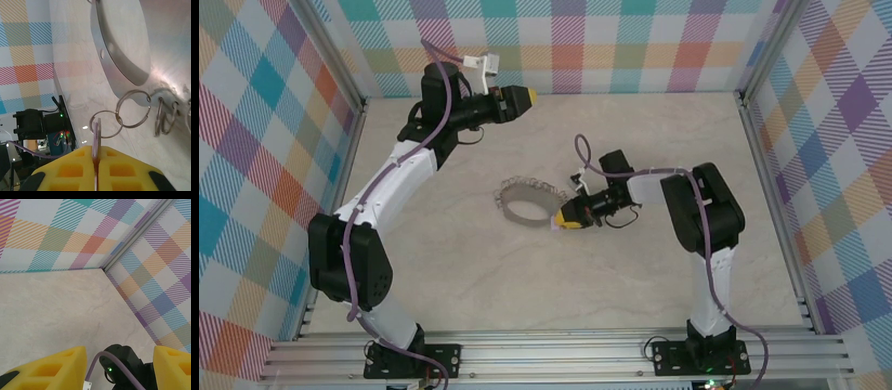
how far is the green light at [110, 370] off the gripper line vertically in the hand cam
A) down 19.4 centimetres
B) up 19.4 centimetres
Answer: A
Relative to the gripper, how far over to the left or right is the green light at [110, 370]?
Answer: Left 1.7 centimetres.
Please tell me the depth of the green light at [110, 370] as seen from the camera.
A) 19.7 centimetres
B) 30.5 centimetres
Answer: B
